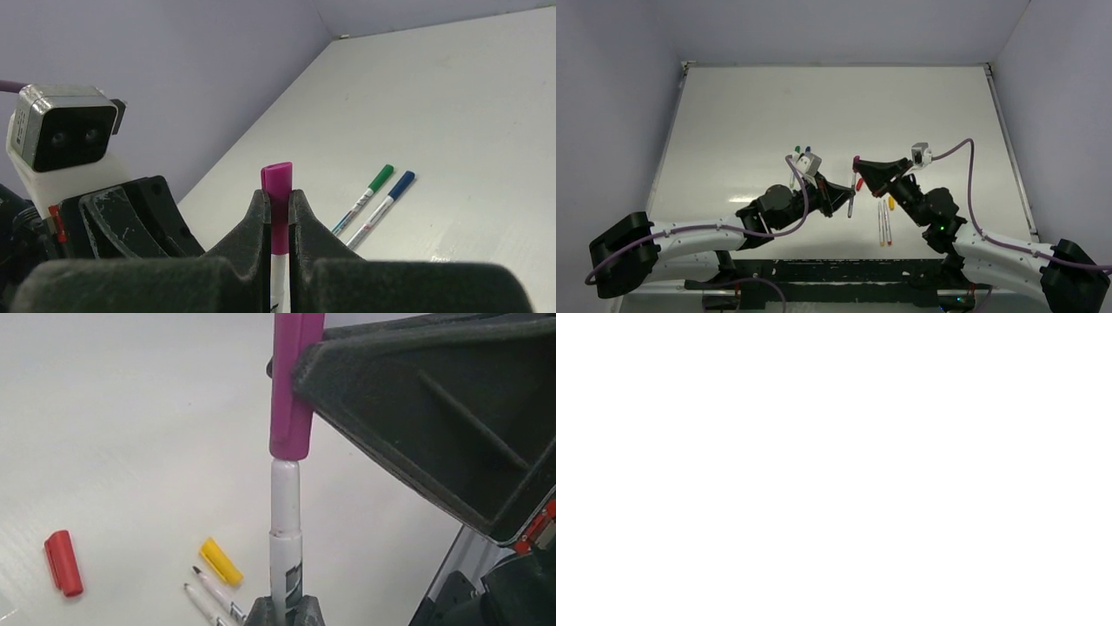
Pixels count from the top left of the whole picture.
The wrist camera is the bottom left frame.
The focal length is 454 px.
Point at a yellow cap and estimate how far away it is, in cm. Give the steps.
Pixel: (220, 561)
Edges: (202, 542), (239, 584)
Span in pixels = √((239 − 202)² + (584 − 542)²) = 56 px
Real span ≈ 4.3 cm
Distance = focal length × real span ÷ span in pixels = 454 × 4.3 ÷ 56 = 34.9 cm
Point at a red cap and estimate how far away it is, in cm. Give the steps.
Pixel: (64, 562)
Edges: (54, 532), (72, 598)
Span in pixels = √((72 − 54)² + (598 − 532)²) = 68 px
Real span ≈ 4.3 cm
Distance = focal length × real span ÷ span in pixels = 454 × 4.3 ÷ 68 = 28.7 cm
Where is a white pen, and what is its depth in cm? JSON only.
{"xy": [286, 545], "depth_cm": 13.1}
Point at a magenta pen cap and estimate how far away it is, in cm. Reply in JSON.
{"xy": [292, 376], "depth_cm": 10.9}
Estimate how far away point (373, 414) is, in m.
0.120
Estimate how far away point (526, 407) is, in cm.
14.0
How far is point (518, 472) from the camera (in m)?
0.141
